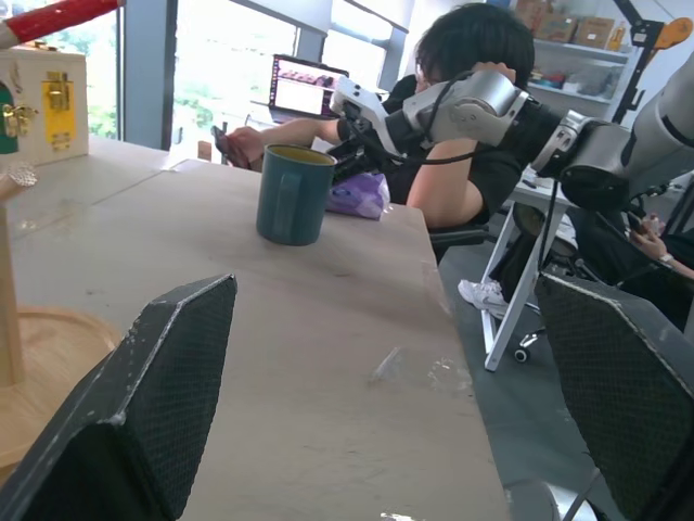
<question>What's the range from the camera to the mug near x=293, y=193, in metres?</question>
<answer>Roughly 0.428 m from the viewpoint.</answer>
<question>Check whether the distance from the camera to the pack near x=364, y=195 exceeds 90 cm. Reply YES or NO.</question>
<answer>NO</answer>
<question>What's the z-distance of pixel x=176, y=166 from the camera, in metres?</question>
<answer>Estimated at 0.629 m.</answer>
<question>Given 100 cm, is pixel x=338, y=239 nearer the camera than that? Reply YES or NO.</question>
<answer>YES</answer>
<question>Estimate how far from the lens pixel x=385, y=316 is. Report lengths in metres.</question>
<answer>Maybe 0.373 m.</answer>
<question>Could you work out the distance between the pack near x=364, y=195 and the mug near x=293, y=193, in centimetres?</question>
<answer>I'd say 18.1 cm.</answer>
